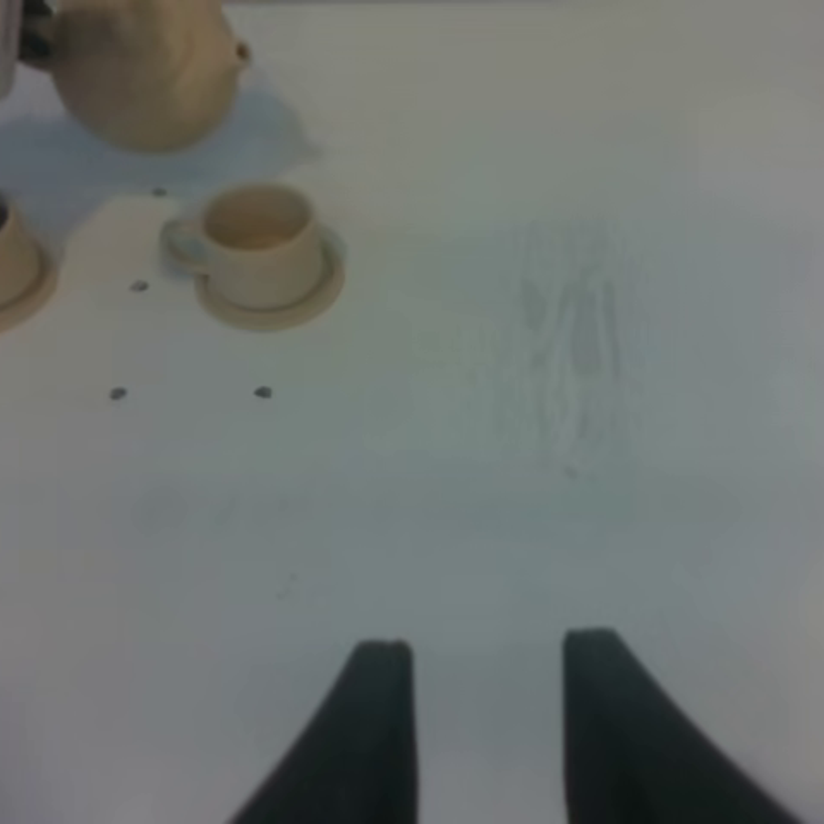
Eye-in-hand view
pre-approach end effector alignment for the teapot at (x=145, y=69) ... 13.0cm left; 4.1cm up
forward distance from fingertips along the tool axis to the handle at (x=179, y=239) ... 40.9cm
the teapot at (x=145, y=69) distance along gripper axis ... 37.9cm
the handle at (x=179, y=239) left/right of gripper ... left
